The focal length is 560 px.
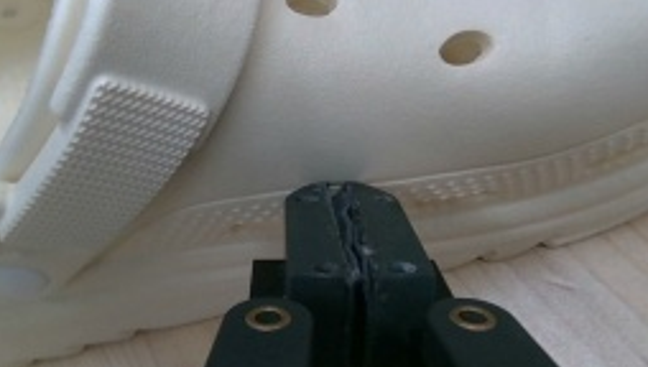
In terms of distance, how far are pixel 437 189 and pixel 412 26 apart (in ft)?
0.10

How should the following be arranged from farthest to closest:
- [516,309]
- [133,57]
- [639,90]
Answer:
1. [516,309]
2. [639,90]
3. [133,57]

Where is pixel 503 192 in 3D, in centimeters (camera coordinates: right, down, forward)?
(3.4, 0.2, 10.7)

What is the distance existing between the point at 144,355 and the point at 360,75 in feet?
0.34

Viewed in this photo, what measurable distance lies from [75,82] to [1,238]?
3.3cm

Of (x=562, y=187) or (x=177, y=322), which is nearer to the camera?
(x=562, y=187)

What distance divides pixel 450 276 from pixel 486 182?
0.117 feet

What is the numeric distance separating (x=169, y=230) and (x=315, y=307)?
34 millimetres

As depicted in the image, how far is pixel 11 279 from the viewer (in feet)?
0.31

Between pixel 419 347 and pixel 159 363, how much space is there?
0.09m

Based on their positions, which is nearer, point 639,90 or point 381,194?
point 381,194

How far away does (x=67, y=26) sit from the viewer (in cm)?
7.0

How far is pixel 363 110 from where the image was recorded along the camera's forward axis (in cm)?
8.7

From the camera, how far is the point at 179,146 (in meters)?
0.08

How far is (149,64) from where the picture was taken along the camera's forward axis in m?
0.07

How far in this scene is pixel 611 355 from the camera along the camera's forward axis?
0.13m

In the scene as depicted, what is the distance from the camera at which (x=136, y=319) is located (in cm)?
12.9

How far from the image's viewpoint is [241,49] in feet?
0.25

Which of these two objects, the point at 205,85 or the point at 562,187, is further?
the point at 562,187

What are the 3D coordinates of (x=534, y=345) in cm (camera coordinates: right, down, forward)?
(2.5, 2.0, 6.8)

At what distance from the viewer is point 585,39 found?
0.10 meters

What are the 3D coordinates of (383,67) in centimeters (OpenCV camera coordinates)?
(0.9, -1.8, 8.6)

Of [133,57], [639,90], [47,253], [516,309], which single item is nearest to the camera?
[133,57]
